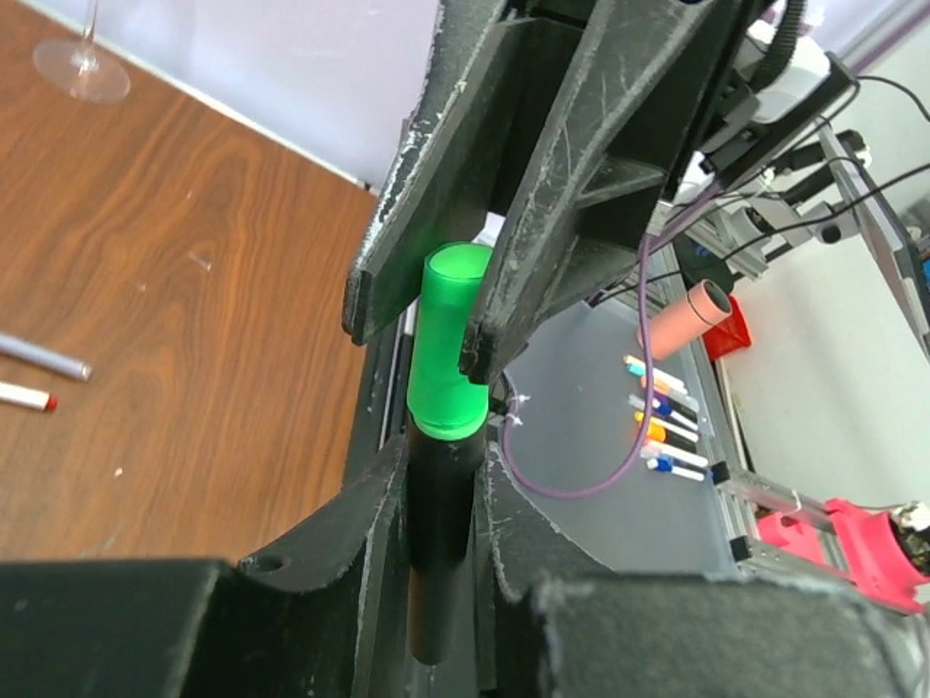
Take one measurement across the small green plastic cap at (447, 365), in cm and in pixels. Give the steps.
Actual size ≈ 3.7 cm
Edge pixels: (446, 441), (451, 245)
Apparent size = √((451 − 446)² + (441 − 245)²) = 196 px
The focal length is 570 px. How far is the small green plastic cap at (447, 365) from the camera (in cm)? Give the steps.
Distance from the camera = focal length × actual size / apparent size = 570 × 3.7 / 196 = 10.8 cm
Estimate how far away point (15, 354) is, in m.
0.388
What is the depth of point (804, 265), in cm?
269.9
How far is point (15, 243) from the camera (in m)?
0.433
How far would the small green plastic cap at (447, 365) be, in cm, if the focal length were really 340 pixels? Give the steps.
Distance from the camera = focal length × actual size / apparent size = 340 × 3.7 / 196 = 6.4 cm
